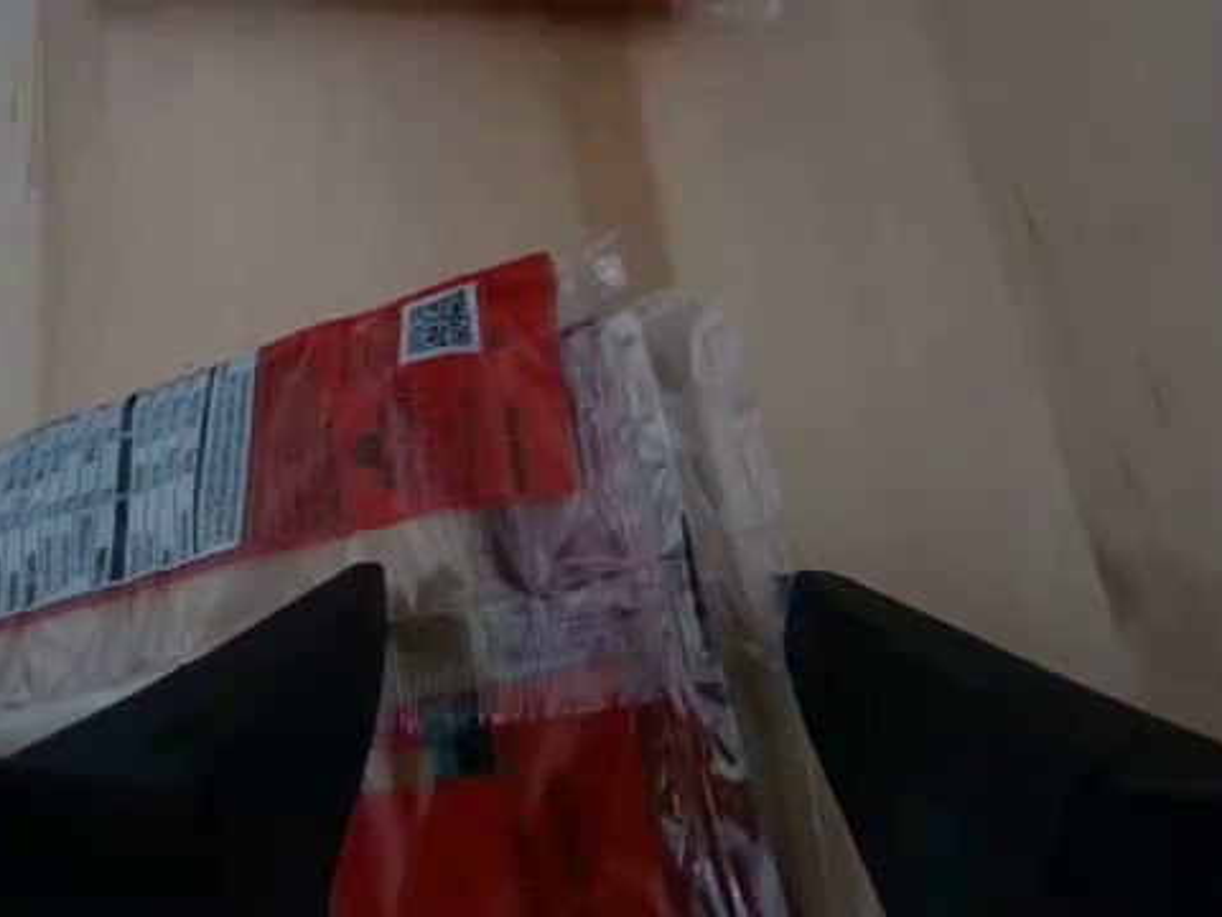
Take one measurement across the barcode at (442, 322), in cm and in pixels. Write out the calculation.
True size: about 1.1 cm
Opposite edges: (404, 328), (477, 318)
Size in pixels = sqrt((477 - 404)^2 + (328 - 318)^2) = 74 px
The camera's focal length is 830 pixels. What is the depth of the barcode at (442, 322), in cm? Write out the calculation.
Depth = focal length * true size / size in pixels = 830 * 1.1 / 74 = 12.3 cm
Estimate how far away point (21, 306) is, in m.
0.18
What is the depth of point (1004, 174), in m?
0.12
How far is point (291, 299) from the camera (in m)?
0.16
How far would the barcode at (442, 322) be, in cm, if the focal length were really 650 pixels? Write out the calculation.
Depth = focal length * true size / size in pixels = 650 * 1.1 / 74 = 9.7 cm
